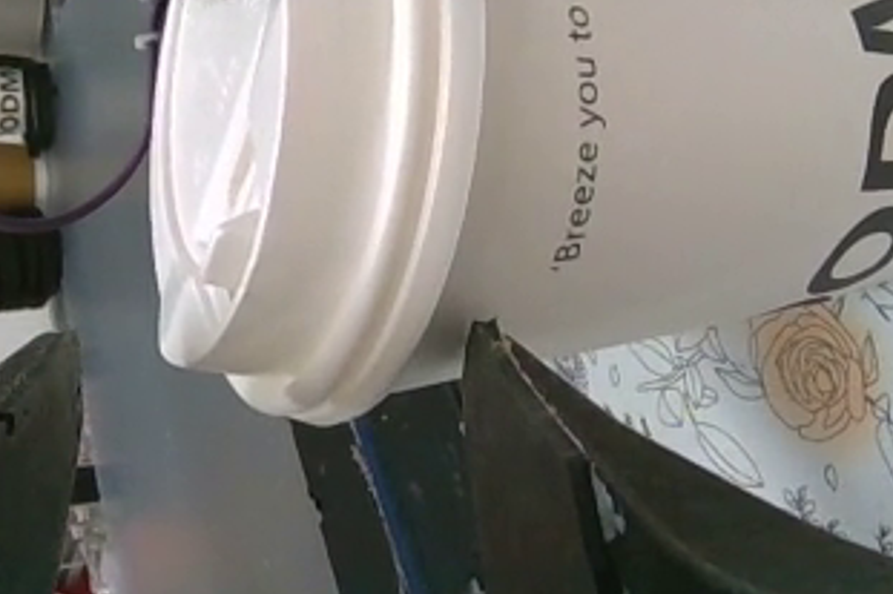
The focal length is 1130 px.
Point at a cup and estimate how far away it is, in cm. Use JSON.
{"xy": [684, 156], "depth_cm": 15.4}
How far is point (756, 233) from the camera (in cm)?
16.6
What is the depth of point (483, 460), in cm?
13.1
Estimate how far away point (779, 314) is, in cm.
22.7
